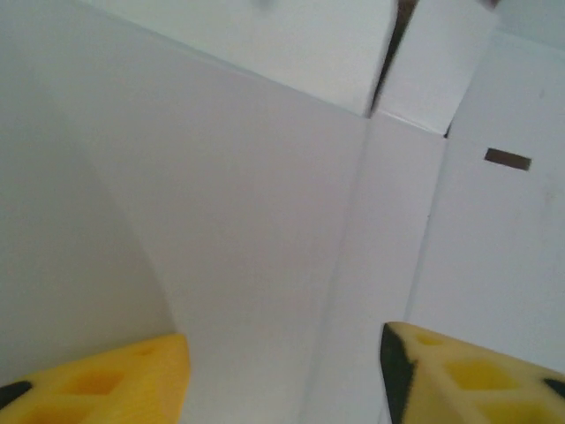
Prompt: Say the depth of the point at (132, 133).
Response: 0.085 m.

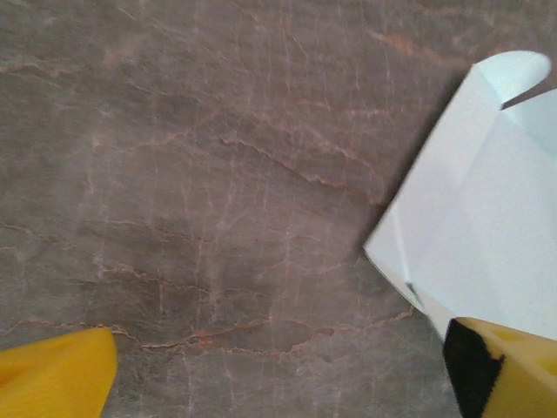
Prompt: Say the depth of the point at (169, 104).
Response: 0.169 m.

